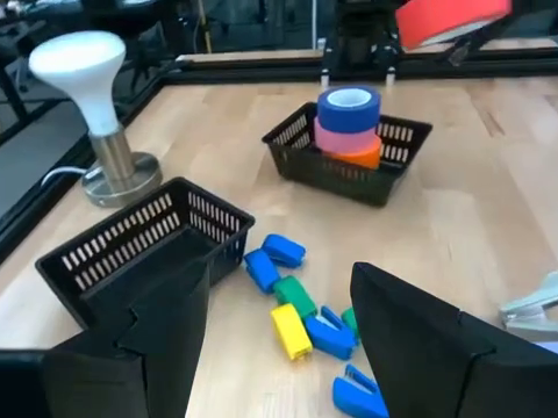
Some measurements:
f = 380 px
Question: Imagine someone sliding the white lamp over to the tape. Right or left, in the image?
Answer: right

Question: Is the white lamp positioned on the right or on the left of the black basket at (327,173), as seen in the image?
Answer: left

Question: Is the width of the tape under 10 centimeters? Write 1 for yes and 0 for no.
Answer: 1

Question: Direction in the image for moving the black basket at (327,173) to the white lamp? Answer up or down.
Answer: up

